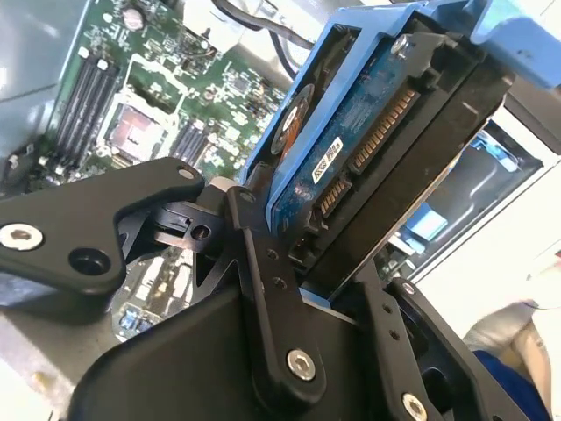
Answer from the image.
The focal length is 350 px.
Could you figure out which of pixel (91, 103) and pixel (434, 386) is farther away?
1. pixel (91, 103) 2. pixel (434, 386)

1.

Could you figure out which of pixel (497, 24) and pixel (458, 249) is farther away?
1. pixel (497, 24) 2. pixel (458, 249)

2.

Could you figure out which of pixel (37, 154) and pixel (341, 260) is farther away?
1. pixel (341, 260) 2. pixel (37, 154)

2.

